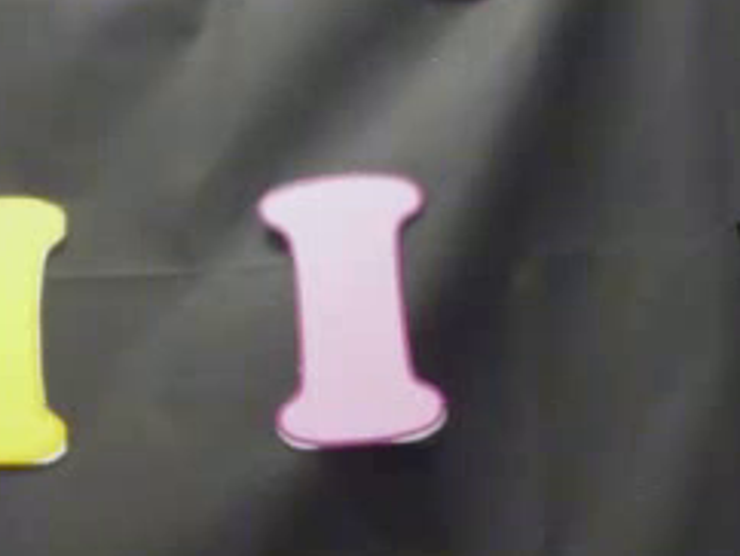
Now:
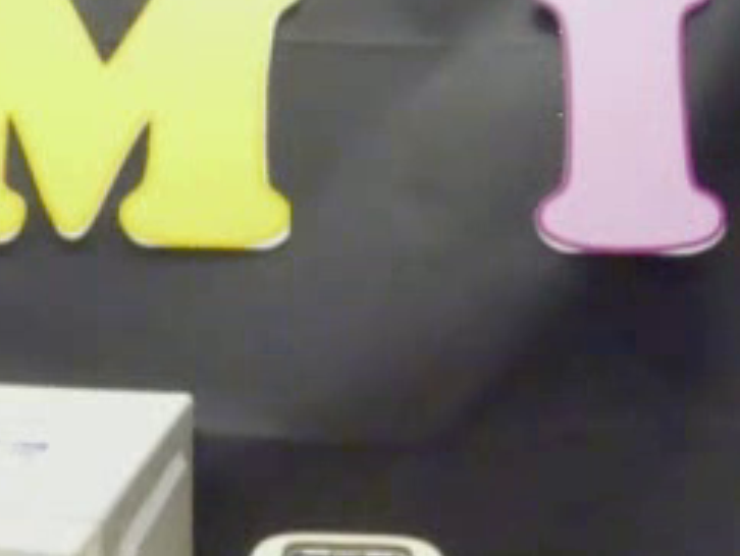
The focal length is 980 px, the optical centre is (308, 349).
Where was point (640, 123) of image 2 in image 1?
[365, 327]
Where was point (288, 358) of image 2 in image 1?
[73, 554]
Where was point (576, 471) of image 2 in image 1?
out of view
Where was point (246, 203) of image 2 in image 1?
[27, 423]
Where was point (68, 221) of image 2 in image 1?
out of view
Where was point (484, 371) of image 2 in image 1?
[247, 554]
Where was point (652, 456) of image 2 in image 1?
out of view
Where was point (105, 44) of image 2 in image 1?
out of view
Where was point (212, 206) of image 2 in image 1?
out of view
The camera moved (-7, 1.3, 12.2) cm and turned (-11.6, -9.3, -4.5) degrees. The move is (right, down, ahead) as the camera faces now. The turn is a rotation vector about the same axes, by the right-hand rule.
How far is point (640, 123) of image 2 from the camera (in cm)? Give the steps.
In image 1: (365, 327)
Lens distortion: too large to triangulate
Depth ≈ 82.1 cm
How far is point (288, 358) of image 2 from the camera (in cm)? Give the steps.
In image 1: (73, 554)
Lens distortion: too large to triangulate
Depth ≈ 87.3 cm
